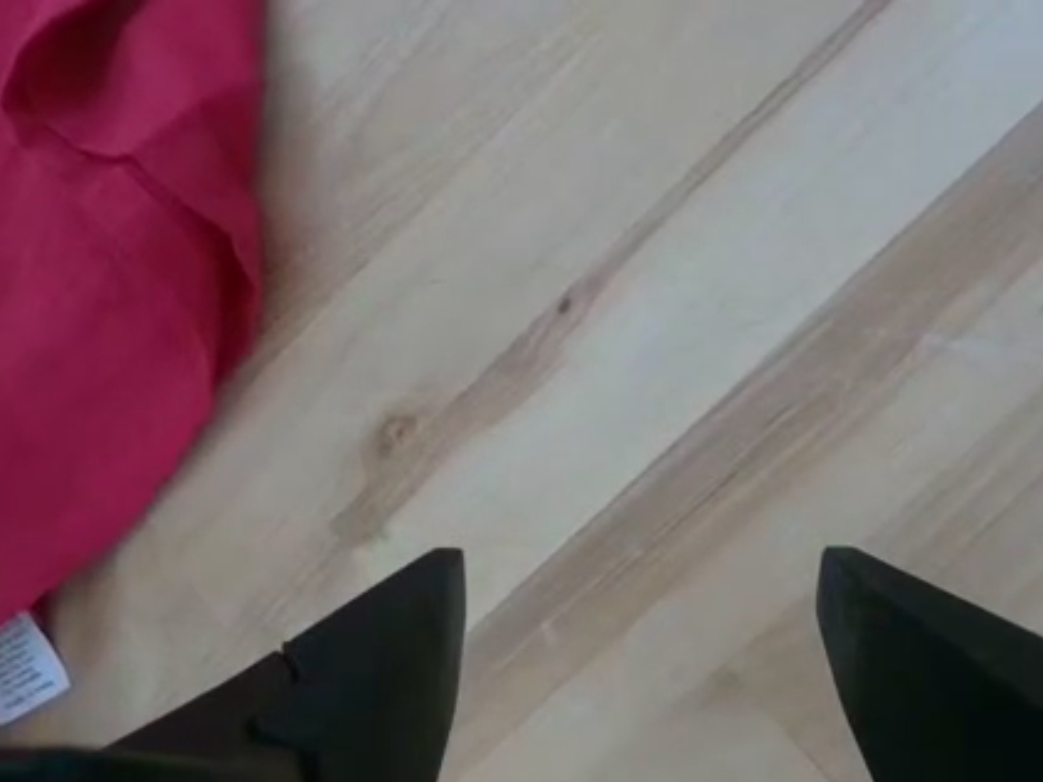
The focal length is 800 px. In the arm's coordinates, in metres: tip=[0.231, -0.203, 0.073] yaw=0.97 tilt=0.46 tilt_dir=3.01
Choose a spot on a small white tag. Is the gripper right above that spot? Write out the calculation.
Small white tag: pixel (13, 669)
Where the gripper would land: (699, 551)
Gap right in the picture ≈ -0.203 m
Gap up in the picture ≈ -0.037 m
Picture right, in the arm's axes = (cos(yaw), sin(yaw)) = (cos(0.97), sin(0.97)) = (0.565, 0.825)
Picture up, in the arm's axes = (-sin(yaw), cos(yaw)) = (-0.825, 0.565)
Move = gap right · picture right + gap up · picture up = -0.203 · (0.565, 0.825) + (-0.037) · (-0.825, 0.565) = (-0.084, -0.188) m
New position = tip + move = (0.231, -0.203) + (-0.084, -0.188) = (0.147, -0.391) m
Distance to move = √((-0.084)² + (-0.188)²) = 0.206 m
Lined up (within 0.02 m)? 0.206 ≥ 0.02, so no
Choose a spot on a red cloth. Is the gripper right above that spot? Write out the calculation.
Red cloth: pixel (94, 267)
Where the gripper would land: (699, 551)
Gap right in the picture ≈ -0.172 m
Gap up in the picture ≈ 0.081 m
Picture right, in the arm's axes = (cos(yaw), sin(yaw)) = (cos(0.97), sin(0.97)) = (0.565, 0.825)
Picture up, in the arm's axes = (-sin(yaw), cos(yaw)) = (-0.825, 0.565)
Move = gap right · picture right + gap up · picture up = -0.172 · (0.565, 0.825) + 0.081 · (-0.825, 0.565) = (-0.164, -0.096) m
New position = tip + move = (0.231, -0.203) + (-0.164, -0.096) = (0.067, -0.299) m
Distance to move = √((-0.164)² + (-0.096)²) = 0.190 m
Lined up (within 0.02 m)? 0.190 ≥ 0.02, so no
